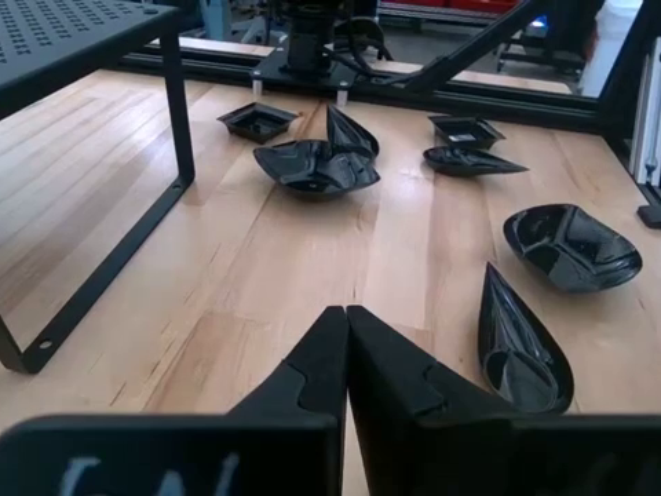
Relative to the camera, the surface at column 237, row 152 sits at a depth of 43.6 centimetres.
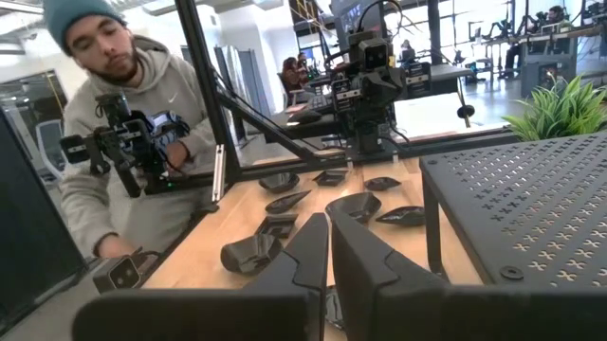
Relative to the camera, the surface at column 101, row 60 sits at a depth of 67.0 centimetres.
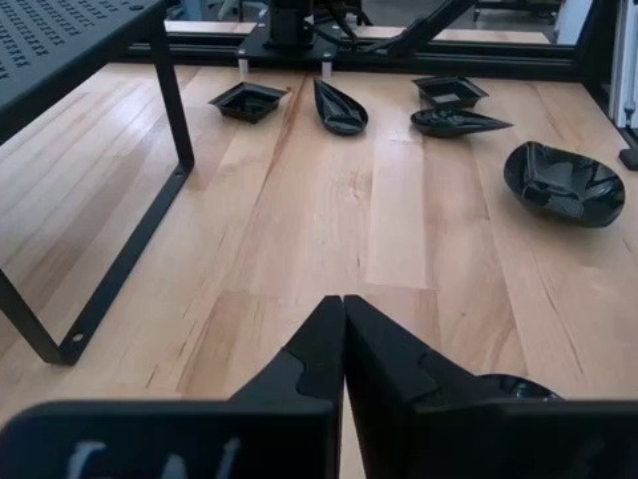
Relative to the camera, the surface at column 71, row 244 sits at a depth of 31.5 centimetres.
